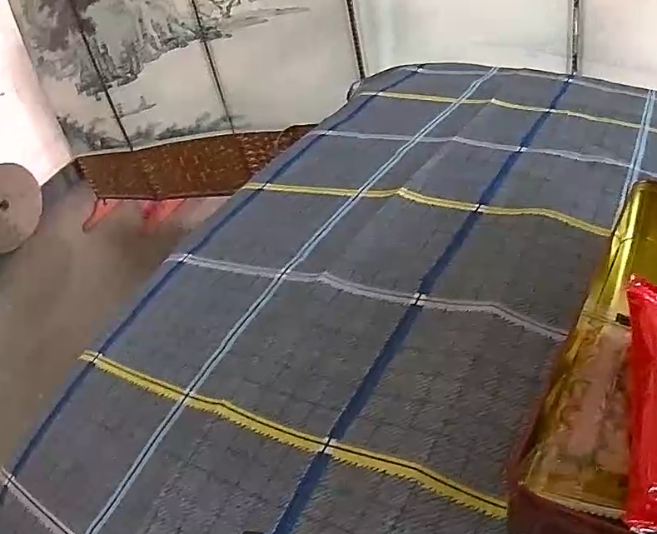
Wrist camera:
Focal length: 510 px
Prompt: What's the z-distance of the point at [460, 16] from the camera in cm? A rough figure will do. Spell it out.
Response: one hundred three centimetres

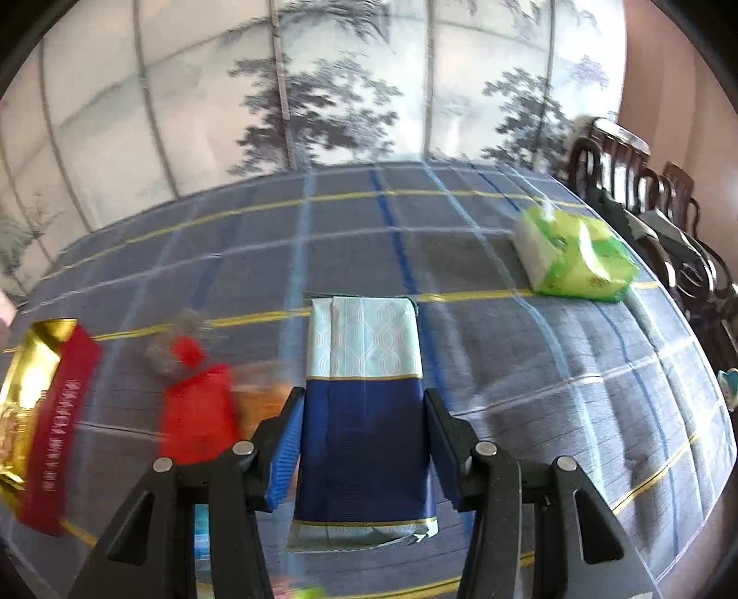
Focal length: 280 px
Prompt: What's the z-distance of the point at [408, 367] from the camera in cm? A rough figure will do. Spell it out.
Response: twelve centimetres

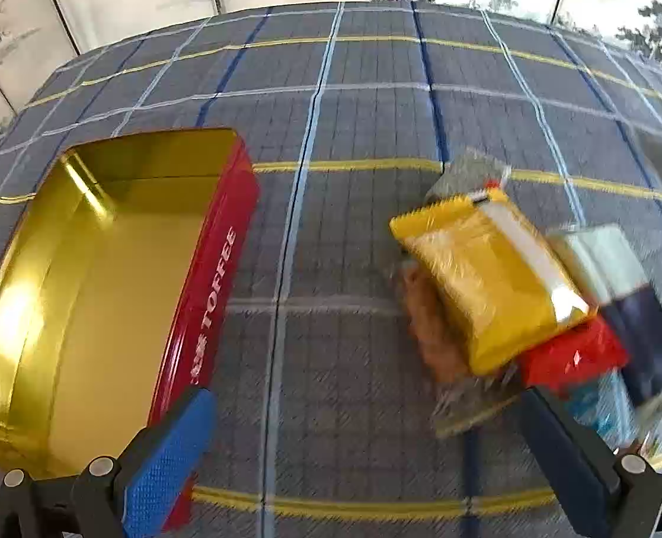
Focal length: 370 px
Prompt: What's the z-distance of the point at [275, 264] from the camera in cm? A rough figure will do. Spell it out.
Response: twenty-two centimetres

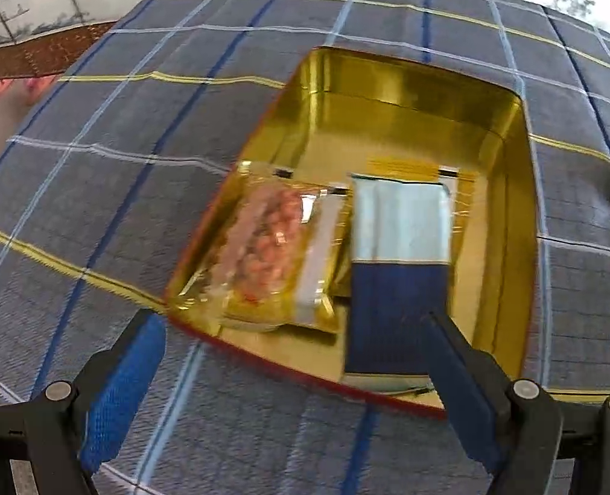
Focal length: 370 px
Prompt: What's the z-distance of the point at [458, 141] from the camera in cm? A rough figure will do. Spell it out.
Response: twenty-seven centimetres

